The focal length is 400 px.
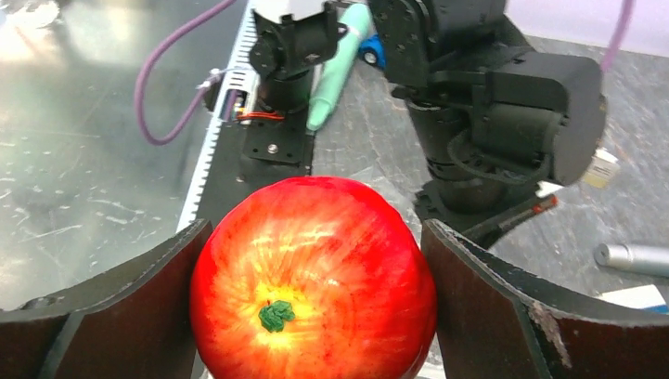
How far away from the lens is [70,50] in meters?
0.518

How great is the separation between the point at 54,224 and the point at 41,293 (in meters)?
0.071

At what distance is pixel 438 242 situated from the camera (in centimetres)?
12.7

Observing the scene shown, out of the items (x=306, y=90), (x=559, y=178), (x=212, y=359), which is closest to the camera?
(x=212, y=359)

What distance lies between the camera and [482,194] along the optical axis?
12.31 inches

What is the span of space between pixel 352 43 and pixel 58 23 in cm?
41.2

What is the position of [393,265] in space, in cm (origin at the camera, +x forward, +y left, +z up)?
(10.3, -1.5, -1.9)

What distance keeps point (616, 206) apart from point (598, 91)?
0.368 metres

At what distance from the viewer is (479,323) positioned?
9.7cm

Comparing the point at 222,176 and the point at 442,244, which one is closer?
the point at 442,244

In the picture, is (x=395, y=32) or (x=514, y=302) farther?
(x=395, y=32)

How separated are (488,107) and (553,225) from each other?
1.023ft

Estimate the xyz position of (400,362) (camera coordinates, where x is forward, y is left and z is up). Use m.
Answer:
(0.099, -0.016, -0.042)

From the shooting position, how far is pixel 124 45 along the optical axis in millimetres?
536

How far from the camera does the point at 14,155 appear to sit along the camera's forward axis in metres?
0.429

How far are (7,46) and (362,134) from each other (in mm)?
480

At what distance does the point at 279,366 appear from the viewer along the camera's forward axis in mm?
95

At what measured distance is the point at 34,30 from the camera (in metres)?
0.529

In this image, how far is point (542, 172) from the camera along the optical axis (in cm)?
22.9

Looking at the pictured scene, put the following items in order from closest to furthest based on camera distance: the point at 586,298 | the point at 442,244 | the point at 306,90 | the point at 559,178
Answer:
the point at 586,298 < the point at 442,244 < the point at 559,178 < the point at 306,90

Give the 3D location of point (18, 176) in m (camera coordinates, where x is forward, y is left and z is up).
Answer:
(0.417, 0.340, 0.014)

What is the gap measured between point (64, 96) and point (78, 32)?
0.119 m

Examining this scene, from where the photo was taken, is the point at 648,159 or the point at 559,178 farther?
the point at 648,159
